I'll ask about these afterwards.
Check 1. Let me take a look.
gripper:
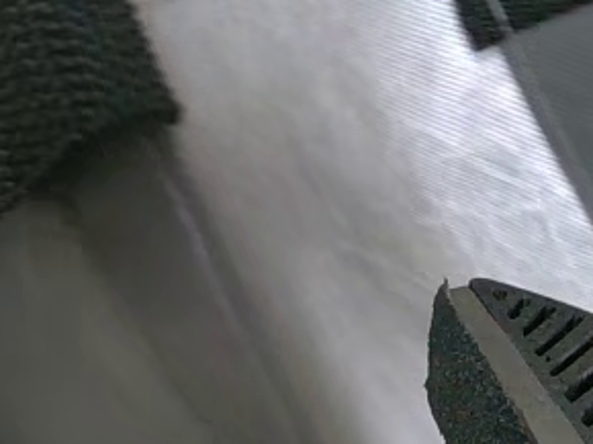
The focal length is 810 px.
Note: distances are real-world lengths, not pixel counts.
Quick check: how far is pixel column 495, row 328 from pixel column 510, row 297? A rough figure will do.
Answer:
1 cm
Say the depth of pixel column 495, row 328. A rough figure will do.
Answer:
10 cm
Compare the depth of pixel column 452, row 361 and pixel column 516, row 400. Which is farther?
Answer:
pixel column 452, row 361
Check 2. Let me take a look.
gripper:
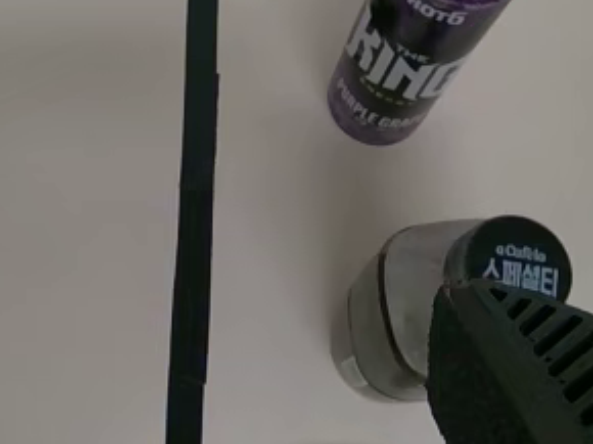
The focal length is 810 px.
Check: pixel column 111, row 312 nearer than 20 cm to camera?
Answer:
no
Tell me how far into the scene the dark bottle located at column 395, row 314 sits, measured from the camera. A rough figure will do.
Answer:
32 cm
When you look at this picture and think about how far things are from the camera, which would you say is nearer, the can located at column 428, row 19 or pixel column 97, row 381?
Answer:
the can located at column 428, row 19
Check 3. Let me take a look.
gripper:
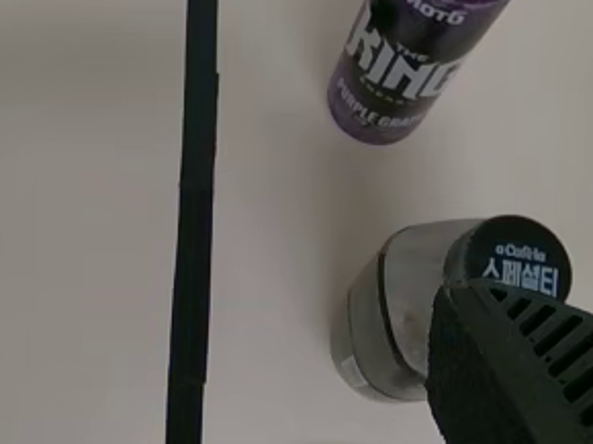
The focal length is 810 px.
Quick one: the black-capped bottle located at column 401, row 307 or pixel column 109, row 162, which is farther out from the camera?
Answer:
pixel column 109, row 162
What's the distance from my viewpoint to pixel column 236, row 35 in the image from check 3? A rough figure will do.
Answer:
48 cm
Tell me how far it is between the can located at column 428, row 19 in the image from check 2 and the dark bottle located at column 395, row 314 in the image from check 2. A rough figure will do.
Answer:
13 cm
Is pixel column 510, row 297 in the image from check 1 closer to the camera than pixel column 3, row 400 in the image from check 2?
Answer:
yes
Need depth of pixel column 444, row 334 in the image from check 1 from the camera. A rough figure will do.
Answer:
11 cm
